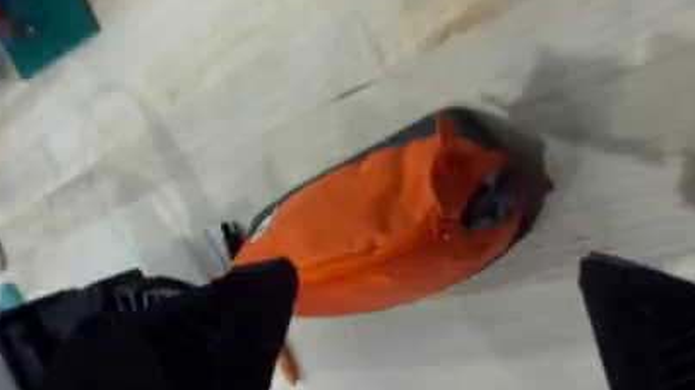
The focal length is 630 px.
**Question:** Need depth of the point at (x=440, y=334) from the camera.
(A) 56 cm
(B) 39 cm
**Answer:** (B)

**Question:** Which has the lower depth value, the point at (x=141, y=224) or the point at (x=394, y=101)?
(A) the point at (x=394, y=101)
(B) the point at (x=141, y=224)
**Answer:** (A)

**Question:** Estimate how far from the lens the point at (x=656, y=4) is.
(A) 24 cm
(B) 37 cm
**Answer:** (A)

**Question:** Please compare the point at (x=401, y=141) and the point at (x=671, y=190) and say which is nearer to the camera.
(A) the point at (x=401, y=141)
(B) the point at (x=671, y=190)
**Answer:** (B)

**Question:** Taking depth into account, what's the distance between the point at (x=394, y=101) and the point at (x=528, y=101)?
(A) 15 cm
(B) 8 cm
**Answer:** (B)

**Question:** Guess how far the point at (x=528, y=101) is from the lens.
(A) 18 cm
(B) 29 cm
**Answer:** (B)

